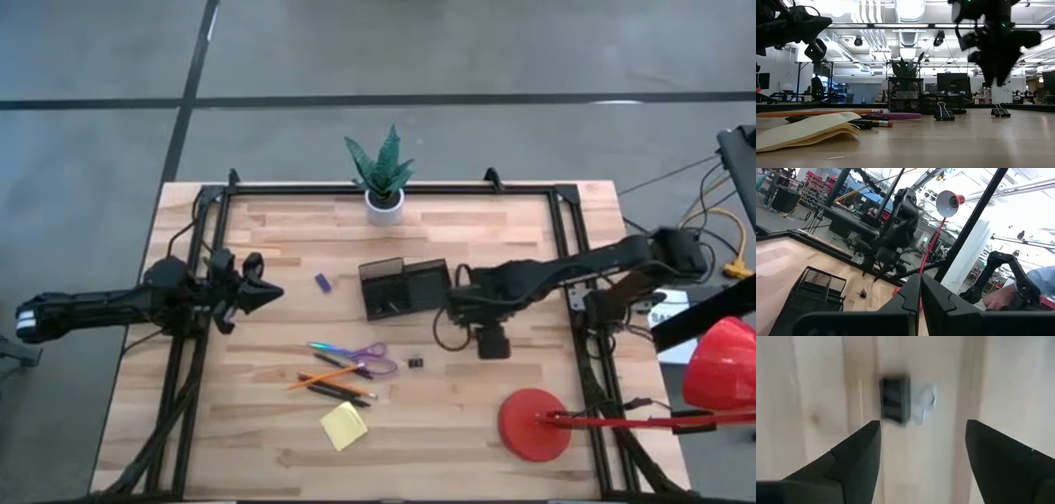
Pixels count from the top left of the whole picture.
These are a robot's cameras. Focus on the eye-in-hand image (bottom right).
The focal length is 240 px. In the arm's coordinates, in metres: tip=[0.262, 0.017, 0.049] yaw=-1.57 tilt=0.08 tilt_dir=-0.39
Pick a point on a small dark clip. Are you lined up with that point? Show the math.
Small dark clip: pixel (895, 399)
Going straight down, the gripper lands at: (917, 394)
Gap right in the picture ≈ -0.015 m
Gap up in the picture ≈ -0.002 m
Picture right, in the arm's axes = (cos(yaw), sin(yaw)) = (cos(-1.57), sin(-1.57)) = (0.001, -1.000)
Picture up, in the arm's axes = (-sin(yaw), cos(yaw)) = (1.000, 0.001)
Move = gap right × picture right + gap up × picture up = -0.015 × (0.001, -1.000) + (-0.002) × (1.000, 0.001) = (-0.002, 0.015) m
Goal = tip + move = (0.262, 0.017) + (-0.002, 0.015) = (0.260, 0.032) m
Distance to move = √((-0.002)² + 0.015²) = 0.015 m
Lined up (within 0.02 m)? 0.015 < 0.02, so yes
